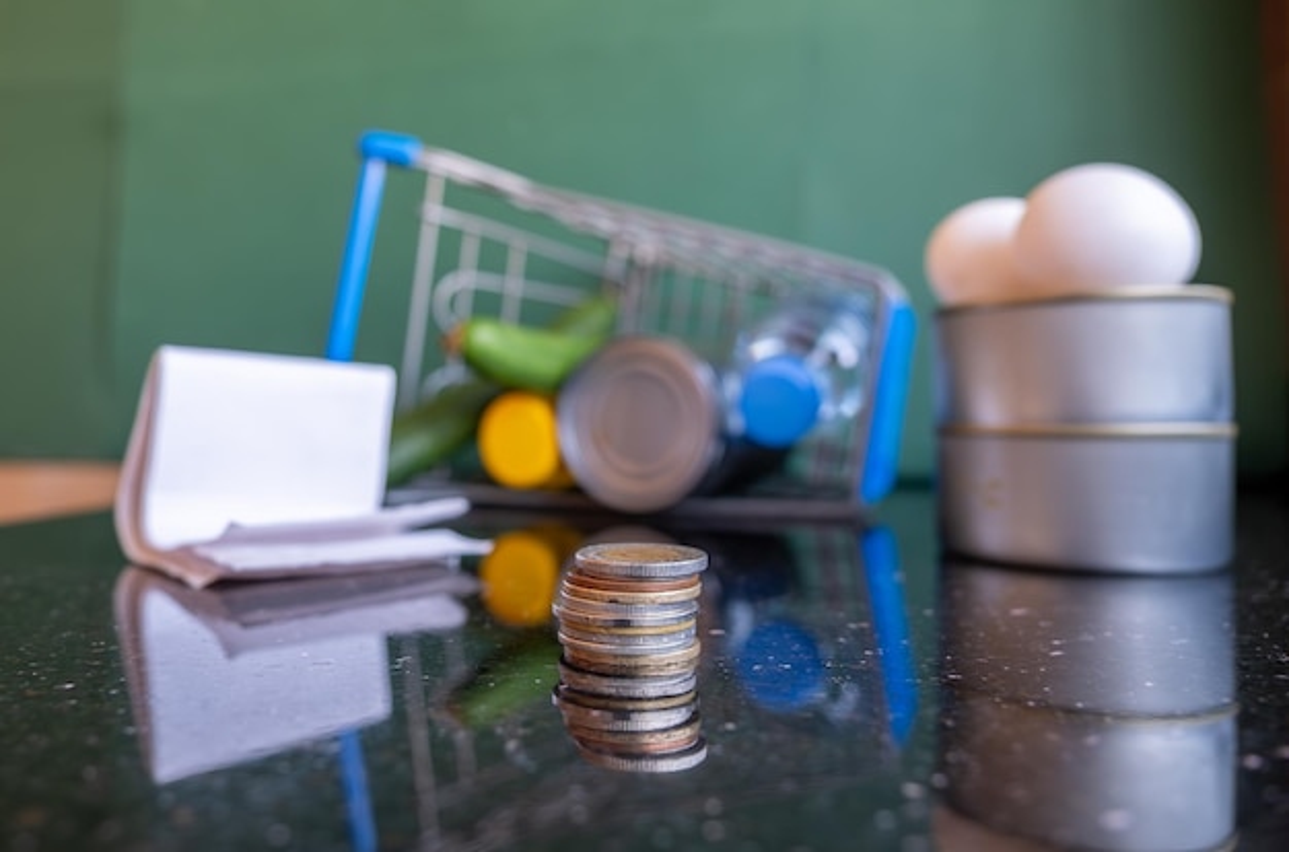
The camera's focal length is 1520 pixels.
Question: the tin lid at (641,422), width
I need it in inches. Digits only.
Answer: 2.4

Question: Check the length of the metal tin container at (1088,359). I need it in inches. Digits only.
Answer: 3.3

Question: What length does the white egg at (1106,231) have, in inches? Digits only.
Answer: 2.0

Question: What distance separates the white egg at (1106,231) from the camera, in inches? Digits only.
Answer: 16.6

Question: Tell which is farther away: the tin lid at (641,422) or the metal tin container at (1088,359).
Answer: tin lid

